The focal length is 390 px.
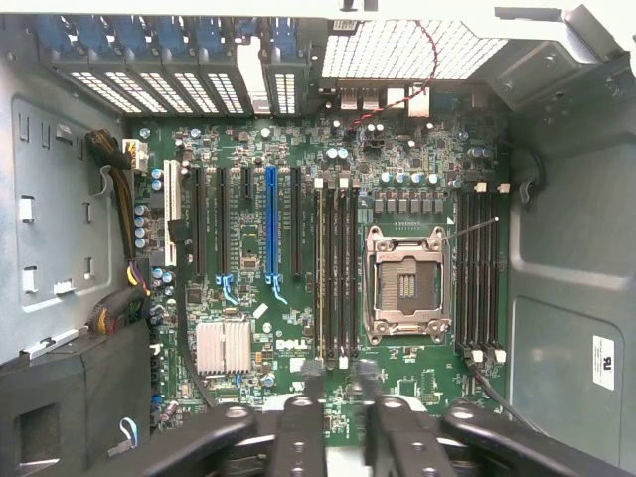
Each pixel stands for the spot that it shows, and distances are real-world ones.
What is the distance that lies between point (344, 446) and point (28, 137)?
1.080ft

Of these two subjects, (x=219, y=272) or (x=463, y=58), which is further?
(x=219, y=272)

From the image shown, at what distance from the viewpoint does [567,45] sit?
207mm

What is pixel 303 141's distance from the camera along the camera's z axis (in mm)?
335

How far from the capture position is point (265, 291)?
0.338 m

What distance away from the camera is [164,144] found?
32.9cm

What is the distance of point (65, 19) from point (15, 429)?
0.209 meters

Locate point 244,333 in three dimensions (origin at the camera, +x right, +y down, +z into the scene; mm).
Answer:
(-61, 76, 331)

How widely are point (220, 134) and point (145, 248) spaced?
0.116 m

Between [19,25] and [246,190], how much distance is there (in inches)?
6.78

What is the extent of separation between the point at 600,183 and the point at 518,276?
4.42 inches

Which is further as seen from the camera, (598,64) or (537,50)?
(537,50)

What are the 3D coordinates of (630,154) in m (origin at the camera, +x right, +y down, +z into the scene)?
(0.183, -0.052, 0.226)

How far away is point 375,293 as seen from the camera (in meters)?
0.338

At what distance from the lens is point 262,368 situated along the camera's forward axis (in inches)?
13.32

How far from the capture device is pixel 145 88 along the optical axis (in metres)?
0.261

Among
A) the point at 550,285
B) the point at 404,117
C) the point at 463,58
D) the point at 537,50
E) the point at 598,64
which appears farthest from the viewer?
the point at 404,117

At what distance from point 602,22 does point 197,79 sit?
0.741ft

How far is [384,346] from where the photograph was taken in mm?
346

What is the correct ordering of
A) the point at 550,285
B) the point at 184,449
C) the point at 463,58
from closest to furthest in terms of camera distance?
the point at 184,449 < the point at 463,58 < the point at 550,285

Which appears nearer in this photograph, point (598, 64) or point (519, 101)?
point (598, 64)

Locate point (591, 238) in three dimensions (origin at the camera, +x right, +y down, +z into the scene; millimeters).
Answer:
(183, -4, 257)

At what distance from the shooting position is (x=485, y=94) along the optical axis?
319 millimetres
